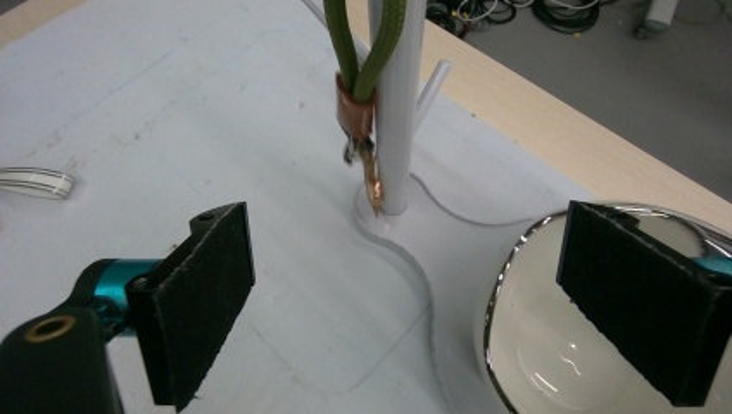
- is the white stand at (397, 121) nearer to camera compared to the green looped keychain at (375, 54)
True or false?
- False
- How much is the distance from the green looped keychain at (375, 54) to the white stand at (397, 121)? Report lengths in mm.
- 46 mm
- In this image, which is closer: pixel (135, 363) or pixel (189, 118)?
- Pixel (135, 363)
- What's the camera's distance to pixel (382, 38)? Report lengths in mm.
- 133 mm
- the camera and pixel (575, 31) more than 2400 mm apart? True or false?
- False
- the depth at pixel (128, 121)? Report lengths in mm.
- 330 mm
